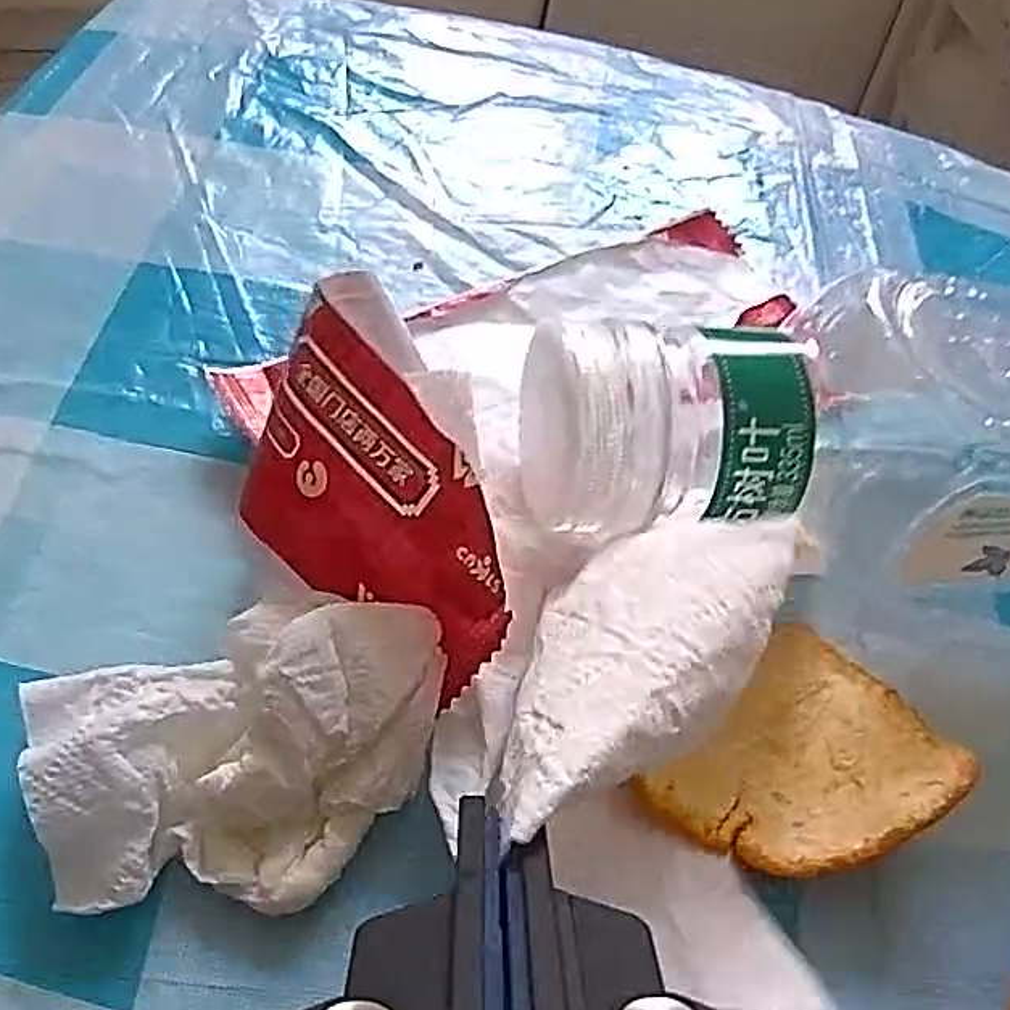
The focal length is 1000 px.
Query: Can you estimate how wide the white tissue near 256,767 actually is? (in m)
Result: 0.04
